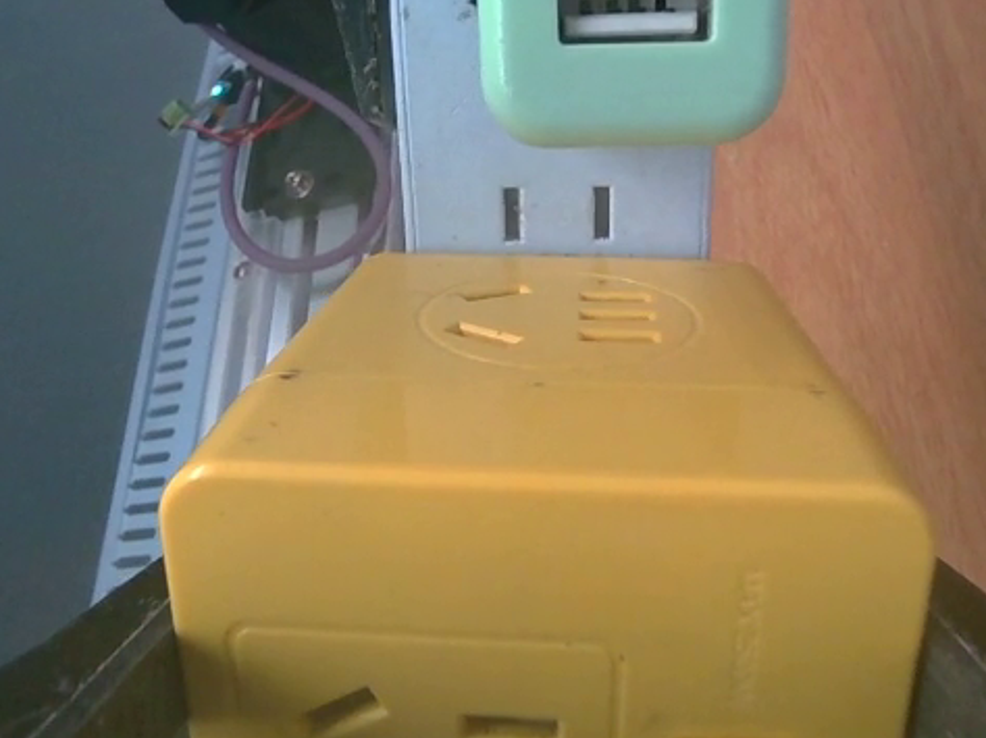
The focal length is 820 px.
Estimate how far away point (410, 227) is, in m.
0.12
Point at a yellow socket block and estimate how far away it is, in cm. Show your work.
Location: (541, 510)
Edge pixels: (163, 508), (920, 508)
Size in the image = 920 - 163 = 757 px
Physical size: about 5.6 cm
Distance from the camera = focal length * physical size / size in the image = 820 * 5.6 / 757 = 6.1 cm
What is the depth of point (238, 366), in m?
0.37
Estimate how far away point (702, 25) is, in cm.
6.7
